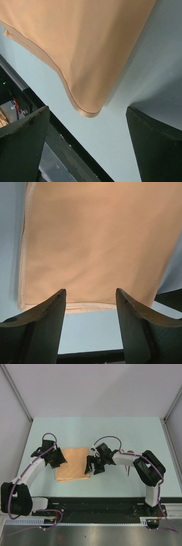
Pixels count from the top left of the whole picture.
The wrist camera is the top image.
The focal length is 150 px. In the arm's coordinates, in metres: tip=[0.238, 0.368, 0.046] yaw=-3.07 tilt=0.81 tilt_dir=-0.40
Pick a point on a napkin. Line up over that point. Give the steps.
Napkin: pixel (79, 45)
Where the gripper would land: (96, 102)
Gap right in the image: about -0.028 m
Gap up in the image: about 0.054 m
Image right, in the arm's axes = (cos(yaw), sin(yaw)) = (cos(-3.07), sin(-3.07)) = (-0.997, -0.072)
Image up, in the arm's axes = (-sin(yaw), cos(yaw)) = (0.072, -0.997)
Move = gap right * image right + gap up * image up = -0.028 * (-0.997, -0.072) + 0.054 * (0.072, -0.997) = (0.032, -0.052) m
New position = tip + move = (0.238, 0.368) + (0.032, -0.052) = (0.270, 0.316) m
Distance to move = sqrt(0.032^2 + (-0.052)^2) = 0.061 m
Lined up before moving (within 0.02 m)? 0.061 >= 0.02, so no
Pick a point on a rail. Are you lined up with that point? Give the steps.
Rail: pixel (22, 91)
Where the gripper would land: (96, 102)
Gap right in the image: about -0.241 m
Gap up in the image: about -0.088 m, ignoring height (the point only appears above the landing spot because of the viewpoint)
Image right, in the arm's axes = (cos(yaw), sin(yaw)) = (cos(-3.07), sin(-3.07)) = (-0.997, -0.072)
Image up, in the arm's axes = (-sin(yaw), cos(yaw)) = (0.072, -0.997)
Move = gap right * image right + gap up * image up = -0.241 * (-0.997, -0.072) + (-0.088) * (0.072, -0.997) = (0.234, 0.105) m
New position = tip + move = (0.238, 0.368) + (0.234, 0.105) = (0.472, 0.473) m
Distance to move = sqrt(0.234^2 + 0.105^2) = 0.256 m
Lined up (within 0.02 m)? 0.256 >= 0.02, so no
